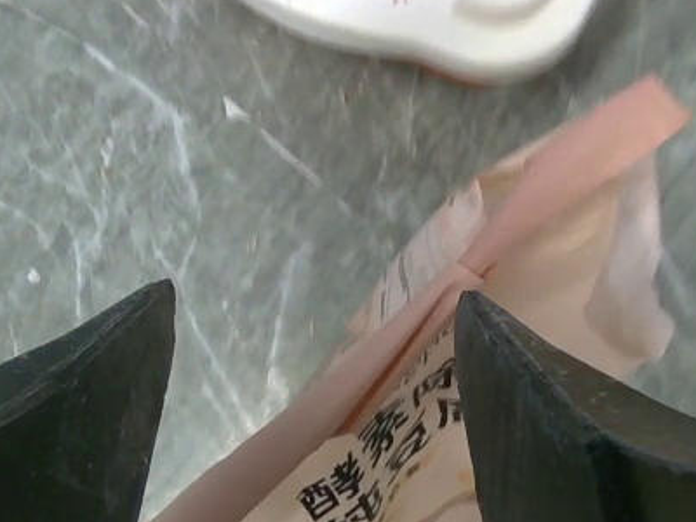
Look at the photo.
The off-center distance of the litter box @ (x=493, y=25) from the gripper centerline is 8 cm to the right.
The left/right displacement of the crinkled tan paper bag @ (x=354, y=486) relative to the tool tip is 1 cm to the right.
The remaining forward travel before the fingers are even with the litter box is 22 cm.
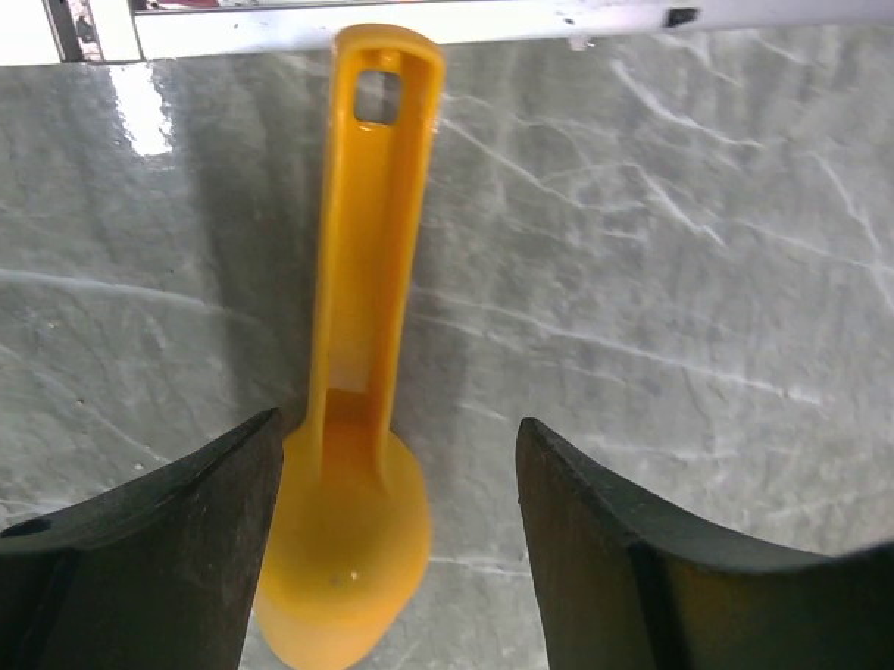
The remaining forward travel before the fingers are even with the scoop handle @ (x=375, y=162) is 5 cm.
